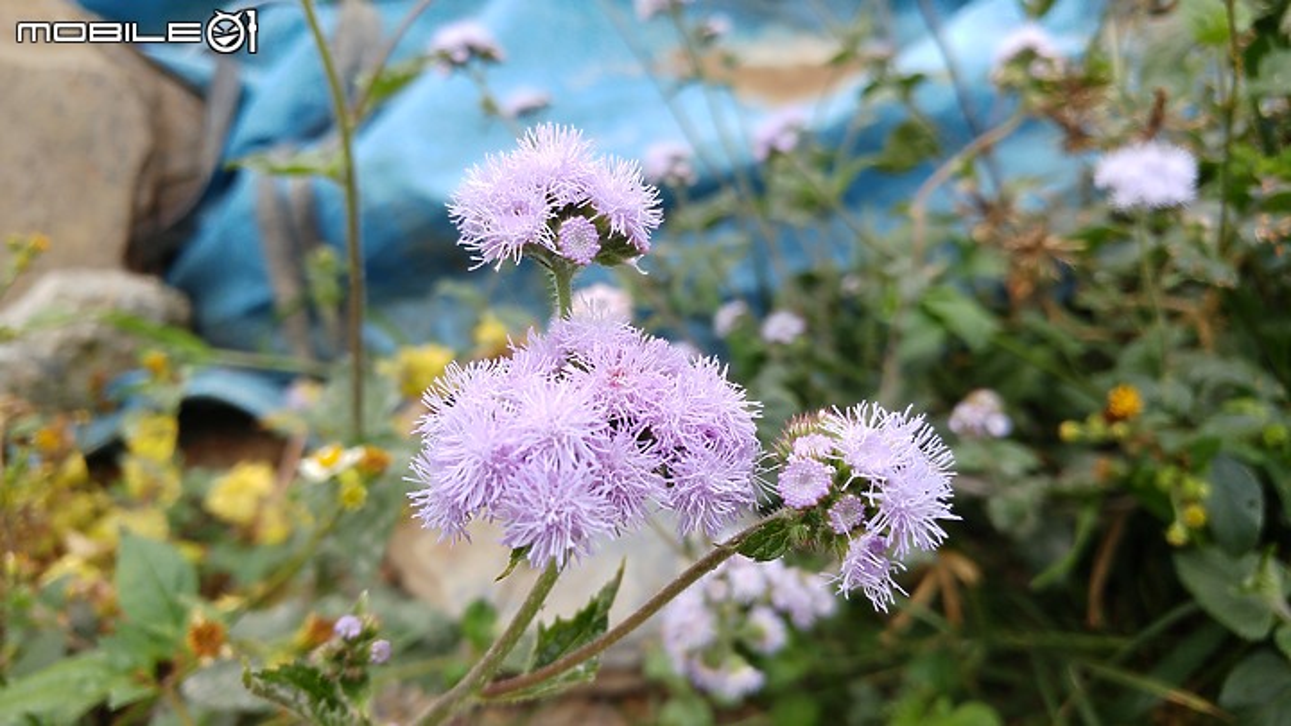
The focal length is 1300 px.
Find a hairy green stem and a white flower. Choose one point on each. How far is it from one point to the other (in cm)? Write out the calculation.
Hairy green stem: pixel (635, 617), depth: about 16.0 cm
White flower: pixel (1148, 176), depth: about 25.0 cm
Gap across the image: about 11.9 cm
Depth gap = 25.0 - 16.0 = 9.0 cm
Total distance = sqrt(gap across the image^2 + depth gap^2) = sqrt(11.9^2 + 9.0^2) = 14.9 cm
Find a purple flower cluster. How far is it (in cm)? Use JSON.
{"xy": [585, 440], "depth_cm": 14.5}
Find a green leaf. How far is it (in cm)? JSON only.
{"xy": [294, 164], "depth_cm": 22.8}
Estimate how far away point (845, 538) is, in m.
0.15
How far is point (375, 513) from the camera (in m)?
0.24
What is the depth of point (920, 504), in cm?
15.0
